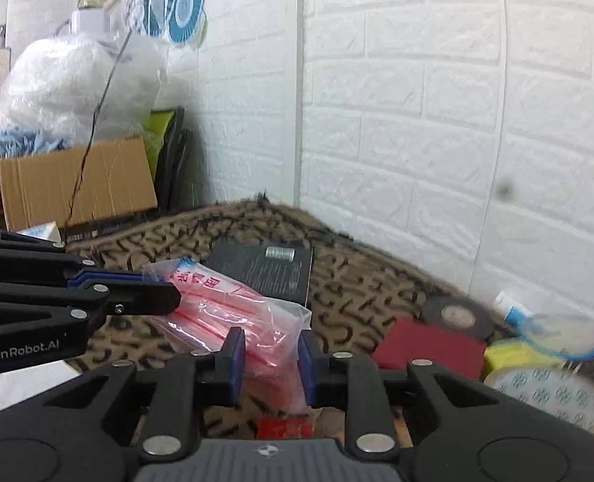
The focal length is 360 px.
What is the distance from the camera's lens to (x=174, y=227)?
45.9cm

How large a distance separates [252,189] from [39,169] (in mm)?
383

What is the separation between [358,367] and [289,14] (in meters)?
0.520

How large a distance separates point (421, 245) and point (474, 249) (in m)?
0.067

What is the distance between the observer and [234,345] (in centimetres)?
10.4

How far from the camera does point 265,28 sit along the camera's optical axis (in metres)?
0.493

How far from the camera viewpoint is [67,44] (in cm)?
50.1

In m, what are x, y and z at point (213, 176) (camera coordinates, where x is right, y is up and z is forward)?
(-0.168, 0.132, 0.698)

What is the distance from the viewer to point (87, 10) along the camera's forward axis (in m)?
0.906

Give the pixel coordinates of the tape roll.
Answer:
[455, 314]

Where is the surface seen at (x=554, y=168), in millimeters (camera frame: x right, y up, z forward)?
(239, 66, 257)

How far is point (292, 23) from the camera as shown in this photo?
450mm

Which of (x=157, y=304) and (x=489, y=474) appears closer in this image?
(x=489, y=474)

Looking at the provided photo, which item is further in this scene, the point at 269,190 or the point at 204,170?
the point at 204,170

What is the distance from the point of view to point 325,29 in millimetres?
413

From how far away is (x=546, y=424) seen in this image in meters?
0.050

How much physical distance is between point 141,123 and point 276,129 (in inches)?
12.92

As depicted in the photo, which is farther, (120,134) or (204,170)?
(204,170)
